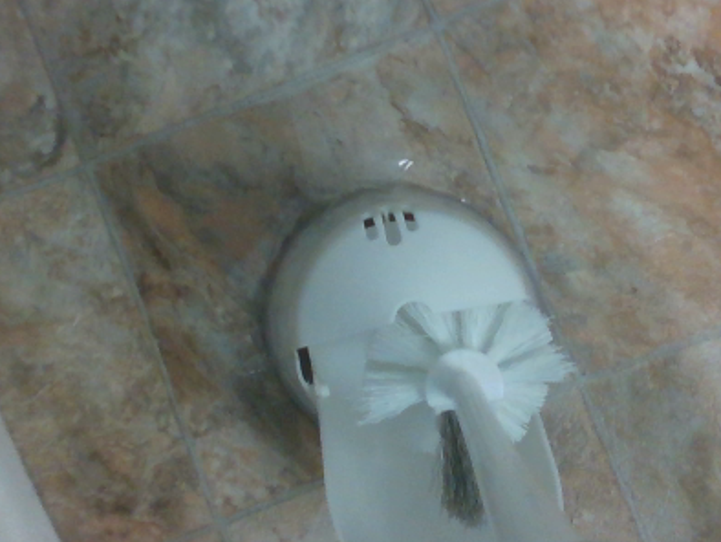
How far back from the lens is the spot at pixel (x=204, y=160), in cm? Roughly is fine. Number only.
57
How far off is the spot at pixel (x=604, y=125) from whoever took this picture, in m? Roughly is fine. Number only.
0.56
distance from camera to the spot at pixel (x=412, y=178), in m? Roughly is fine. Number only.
0.57
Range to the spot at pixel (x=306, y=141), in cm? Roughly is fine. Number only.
57
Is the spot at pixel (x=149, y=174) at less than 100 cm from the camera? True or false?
true
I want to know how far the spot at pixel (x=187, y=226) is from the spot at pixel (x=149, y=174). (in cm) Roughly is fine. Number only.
3
